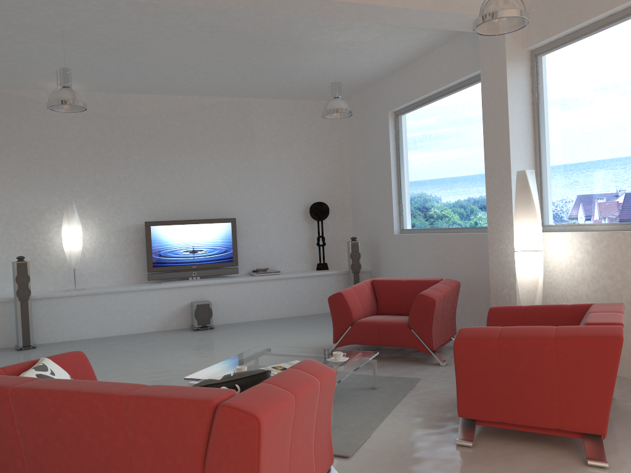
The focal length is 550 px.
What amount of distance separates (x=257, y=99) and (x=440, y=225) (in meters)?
3.74

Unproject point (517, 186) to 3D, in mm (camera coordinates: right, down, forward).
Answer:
(1835, -450, 4953)

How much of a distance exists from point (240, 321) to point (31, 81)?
436 centimetres

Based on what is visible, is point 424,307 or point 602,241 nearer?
point 602,241

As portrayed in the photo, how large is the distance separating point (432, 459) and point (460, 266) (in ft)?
12.2

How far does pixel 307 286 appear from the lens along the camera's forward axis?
8.53 m

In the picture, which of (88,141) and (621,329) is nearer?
(621,329)

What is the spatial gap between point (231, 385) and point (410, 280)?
12.7ft

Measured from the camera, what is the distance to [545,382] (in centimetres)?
312

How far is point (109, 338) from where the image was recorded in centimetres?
738

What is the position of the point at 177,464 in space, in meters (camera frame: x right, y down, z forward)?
(-0.53, 0.88, 2.12)

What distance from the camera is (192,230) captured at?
828 centimetres

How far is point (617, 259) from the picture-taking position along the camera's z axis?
450 centimetres

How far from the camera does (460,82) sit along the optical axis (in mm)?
6525

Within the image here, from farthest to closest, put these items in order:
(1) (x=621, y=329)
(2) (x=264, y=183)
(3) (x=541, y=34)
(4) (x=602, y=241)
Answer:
(2) (x=264, y=183), (3) (x=541, y=34), (4) (x=602, y=241), (1) (x=621, y=329)

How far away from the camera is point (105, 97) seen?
8.08 meters

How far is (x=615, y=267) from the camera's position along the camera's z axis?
4.52 metres

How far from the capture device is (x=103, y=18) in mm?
5330

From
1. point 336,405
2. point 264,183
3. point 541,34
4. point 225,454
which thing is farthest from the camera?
point 264,183

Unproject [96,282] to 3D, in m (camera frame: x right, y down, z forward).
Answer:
(-3.22, 0.67, 8.03)

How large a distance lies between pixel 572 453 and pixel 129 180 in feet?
22.8

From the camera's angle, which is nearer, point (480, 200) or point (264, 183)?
point (480, 200)

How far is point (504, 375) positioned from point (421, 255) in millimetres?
4179
